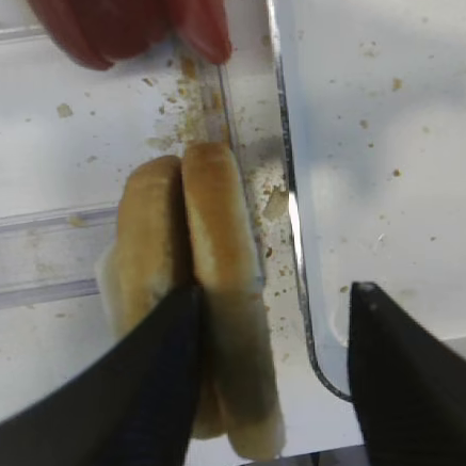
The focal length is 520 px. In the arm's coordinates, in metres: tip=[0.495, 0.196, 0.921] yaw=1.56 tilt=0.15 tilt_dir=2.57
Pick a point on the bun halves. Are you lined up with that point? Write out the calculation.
Bun halves: at (213, 321)
Spot straight below the gripper: (277, 321)
Error right in the image: about -0.014 m
Error up in the image: about 0.002 m
Image right, in the arm's axes = (cos(yaw), sin(yaw)) = (cos(1.56), sin(1.56)) = (0.011, 1.000)
Image up, in the arm's axes = (-sin(yaw), cos(yaw)) = (-1.000, 0.011)
Move = error right * image right + error up * image up = -0.014 * (0.011, 1.000) + 0.002 * (-1.000, 0.011) = (-0.002, -0.014) m
Target = tip + move = (0.495, 0.196) + (-0.002, -0.014) = (0.493, 0.182) m
Distance to move = sqrt((-0.002)^2 + (-0.014)^2) = 0.014 m
Lined up (within 0.02 m)? 0.014 < 0.02, so yes
